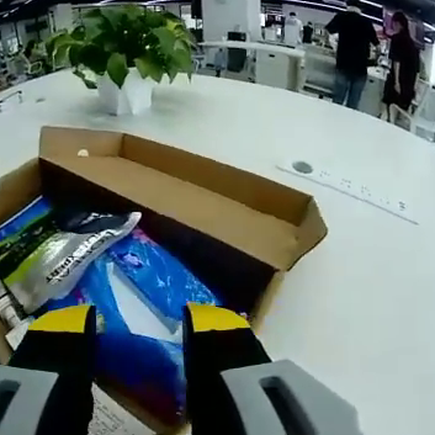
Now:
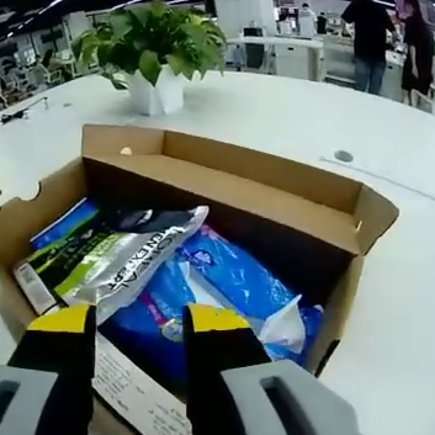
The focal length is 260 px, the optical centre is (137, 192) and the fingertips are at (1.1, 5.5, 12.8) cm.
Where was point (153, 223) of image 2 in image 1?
[92, 225]
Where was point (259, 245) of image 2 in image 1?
[192, 250]
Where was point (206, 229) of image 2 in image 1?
[138, 233]
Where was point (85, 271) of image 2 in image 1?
[31, 265]
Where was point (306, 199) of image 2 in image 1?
[253, 208]
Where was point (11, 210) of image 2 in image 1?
out of view
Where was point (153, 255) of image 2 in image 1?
[86, 254]
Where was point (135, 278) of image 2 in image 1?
[67, 274]
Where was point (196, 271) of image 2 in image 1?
[121, 272]
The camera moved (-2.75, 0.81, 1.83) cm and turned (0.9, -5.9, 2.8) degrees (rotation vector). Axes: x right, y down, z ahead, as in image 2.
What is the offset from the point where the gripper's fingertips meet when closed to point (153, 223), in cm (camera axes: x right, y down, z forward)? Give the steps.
In image 1: (92, 225)
Lens distortion: small
Without the rotation = (92, 225) rotated by (-0.9, 5.9, -2.8) degrees = (121, 230)
Parallax in x = 121 - 153 = -32 px
Pixels from centre = 121 - 137 = -16 px
Depth = (focal length * move right - pixels from centre * move ahead) / parallax = (260 * (-2.75) - (-16) * 1.83) / (-32) = (-715 - (-29.28)) / (-32) = -685.72 / (-32) = 21.4 cm
Right of the camera = (x - centre x) * depth / focal length = (153 - 137) * 21.4 / 260 = 1.3 cm
Down from the camera = (y - centre y) * depth / focal length = (223 - 192) * 21.4 / 260 = 2.6 cm
Offset = (right, down, depth) - fingertips = (1.3, 2.6, 21.4) - (1.1, 5.5, 12.8) = (0.2, -2.9, 8.6) cm
Would closing now pinch that exact spot? no
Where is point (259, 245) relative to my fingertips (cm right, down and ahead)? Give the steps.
In image 1: (192, 250)
Lens distortion: too large to triangulate
Depth by eye ~ 17.0 cm
Right of the camera ~ 8.8 cm
Down from the camera ~ 3.8 cm
Offset = (right, down, depth) - fingertips = (8.8, 3.8, 17.0) - (1.1, 5.5, 12.8) = (7.7, -1.7, 4.2) cm
Would closing now pinch that exact spot? no
